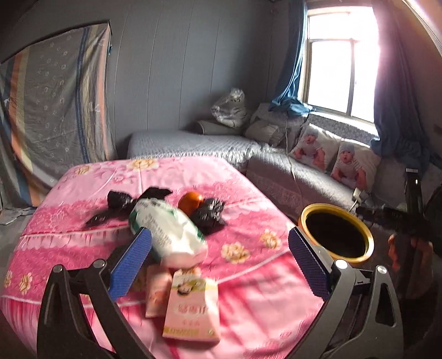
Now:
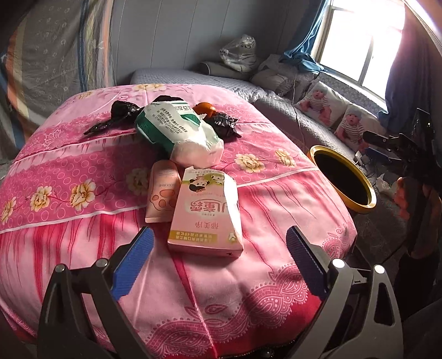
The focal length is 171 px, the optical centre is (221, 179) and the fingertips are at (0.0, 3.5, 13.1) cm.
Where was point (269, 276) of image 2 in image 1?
[244, 355]
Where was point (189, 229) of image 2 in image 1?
[178, 326]
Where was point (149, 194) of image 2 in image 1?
[146, 293]
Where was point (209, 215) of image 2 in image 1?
[192, 315]
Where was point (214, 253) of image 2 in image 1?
[199, 341]
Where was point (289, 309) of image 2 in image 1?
out of view
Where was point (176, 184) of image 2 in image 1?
[167, 286]
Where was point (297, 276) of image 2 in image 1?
[270, 352]
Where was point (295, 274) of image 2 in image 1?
[268, 352]
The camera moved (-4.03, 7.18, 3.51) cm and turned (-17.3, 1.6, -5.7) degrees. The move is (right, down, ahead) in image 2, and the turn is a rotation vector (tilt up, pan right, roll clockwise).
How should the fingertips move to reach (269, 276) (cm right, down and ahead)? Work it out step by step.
Match in image 1: (244, 355)
Lens distortion: too large to triangulate
Depth: about 13.4 cm
Right of the camera: about 4.5 cm
Down from the camera: about 8.9 cm
Offset = (right, down, depth) - fingertips = (4.5, 8.9, 13.4) - (0.0, 3.5, 13.1) = (4.5, 5.4, 0.3) cm
Would the fingertips close on that exact spot? no
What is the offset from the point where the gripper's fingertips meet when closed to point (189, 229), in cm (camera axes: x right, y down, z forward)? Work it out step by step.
Match in image 1: (178, 326)
Lens distortion: too large to triangulate
Depth: about 14.0 cm
Right of the camera: about -2.7 cm
Down from the camera: about 4.3 cm
Offset = (right, down, depth) - fingertips = (-2.7, 4.3, 14.0) - (0.0, 3.5, 13.1) = (-2.7, 0.8, 0.9) cm
Would the fingertips close on that exact spot? maybe
